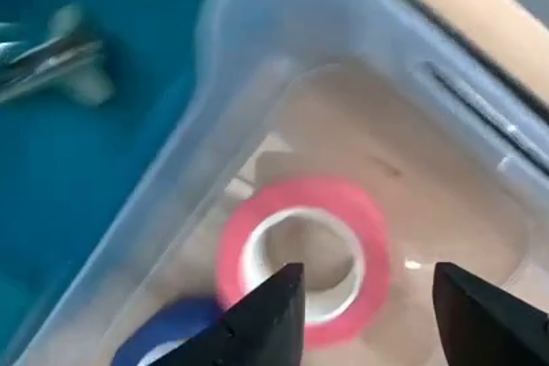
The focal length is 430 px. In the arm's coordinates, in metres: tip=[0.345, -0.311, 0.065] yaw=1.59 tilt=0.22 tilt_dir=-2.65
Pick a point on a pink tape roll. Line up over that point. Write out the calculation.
Pink tape roll: pixel (321, 198)
Spot straight below the gripper: (377, 241)
Offset right in the image ≈ -0.019 m
Offset up in the image ≈ 0.014 m
Image right, in the arm's axes = (cos(yaw), sin(yaw)) = (cos(1.59), sin(1.59)) = (-0.019, 1.000)
Image up, in the arm's axes = (-sin(yaw), cos(yaw)) = (-1.000, -0.019)
Move = offset right × image right + offset up × image up = -0.019 × (-0.019, 1.000) + 0.014 × (-1.000, -0.019) = (-0.014, -0.019) m
Target = tip + move = (0.345, -0.311) + (-0.014, -0.019) = (0.331, -0.330) m
Distance to move = √((-0.014)² + (-0.019)²) = 0.024 m
Lined up to begin with (within 0.02 m)? 0.024 ≥ 0.02, so no
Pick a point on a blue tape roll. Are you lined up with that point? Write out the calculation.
Blue tape roll: pixel (188, 316)
Spot straight below the gripper: (377, 241)
Offset right in the image ≈ -0.076 m
Offset up in the image ≈ -0.037 m
Image right, in the arm's axes = (cos(yaw), sin(yaw)) = (cos(1.59), sin(1.59)) = (-0.019, 1.000)
Image up, in the arm's axes = (-sin(yaw), cos(yaw)) = (-1.000, -0.019)
Move = offset right × image right + offset up × image up = -0.076 × (-0.019, 1.000) + (-0.037) × (-1.000, -0.019) = (0.038, -0.075) m
Target = tip + move = (0.345, -0.311) + (0.038, -0.075) = (0.383, -0.386) m
Distance to move = √(0.038² + (-0.075)²) = 0.084 m
Lined up (within 0.02 m)? 0.084 ≥ 0.02, so no
